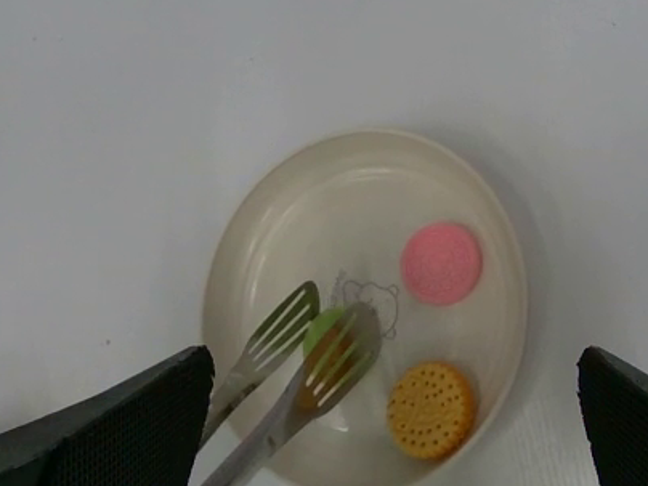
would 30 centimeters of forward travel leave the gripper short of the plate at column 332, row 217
No.
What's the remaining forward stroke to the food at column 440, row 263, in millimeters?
134 millimeters in the pointing direction.
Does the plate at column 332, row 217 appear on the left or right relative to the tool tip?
Left, no doubt.
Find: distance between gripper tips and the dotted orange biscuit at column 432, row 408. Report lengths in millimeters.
166 millimeters away.
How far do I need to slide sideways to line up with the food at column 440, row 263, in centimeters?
2.2 centimeters to the right, roughly.
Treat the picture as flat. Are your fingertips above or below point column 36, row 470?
The fingertips appear above point column 36, row 470 in the picture.
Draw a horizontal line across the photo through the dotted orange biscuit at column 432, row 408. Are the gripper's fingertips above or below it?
The gripper's fingertips appear above the dotted orange biscuit at column 432, row 408 in the photo.
